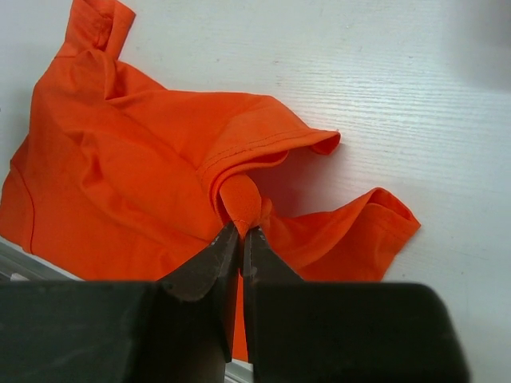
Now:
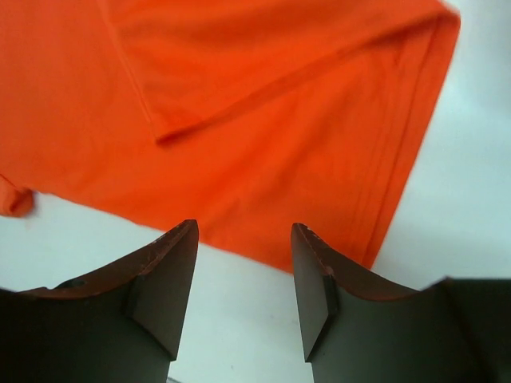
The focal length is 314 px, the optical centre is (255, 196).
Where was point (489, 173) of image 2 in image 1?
[468, 135]
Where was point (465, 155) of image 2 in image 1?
[447, 121]
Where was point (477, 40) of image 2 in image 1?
[455, 28]
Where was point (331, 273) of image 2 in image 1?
on the gripper
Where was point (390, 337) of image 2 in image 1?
on the gripper
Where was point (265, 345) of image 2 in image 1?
hidden
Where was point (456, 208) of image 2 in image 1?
[439, 166]
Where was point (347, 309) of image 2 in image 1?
on the gripper
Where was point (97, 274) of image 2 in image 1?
on the gripper
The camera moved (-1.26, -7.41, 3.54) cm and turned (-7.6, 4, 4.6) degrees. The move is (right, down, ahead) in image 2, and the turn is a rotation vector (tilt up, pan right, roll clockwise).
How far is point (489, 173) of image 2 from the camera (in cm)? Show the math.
In image 1: (468, 135)
Lens distortion: small
With the camera's turn undone = (468, 135) rotated by (7.6, -4, -4.6) degrees = (438, 78)
Shift in y = 78 − 173 = -95 px
Pixels from centre = 78 − 196 = -118 px
Depth = (focal length × move down − pixels from centre × move ahead) ÷ shift = (314 × (-7.41) − (-118) × 3.54) ÷ (-95) = (-2326.74 − (-417.72)) ÷ (-95) = -1909.02 ÷ (-95) = 20.1 cm
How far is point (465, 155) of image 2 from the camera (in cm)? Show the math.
In image 1: (447, 121)
Lens distortion: small
With the camera's turn undone = (447, 121) rotated by (7.6, -4, -4.6) degrees = (417, 65)
Shift in y = 65 − 155 = -90 px
Pixels from centre = 65 − 196 = -131 px
Depth = (focal length × move down − pixels from centre × move ahead) ÷ shift = (314 × (-7.41) − (-131) × 3.54) ÷ (-90) = (-2326.74 − (-463.74)) ÷ (-90) = -1863 ÷ (-90) = 20.7 cm
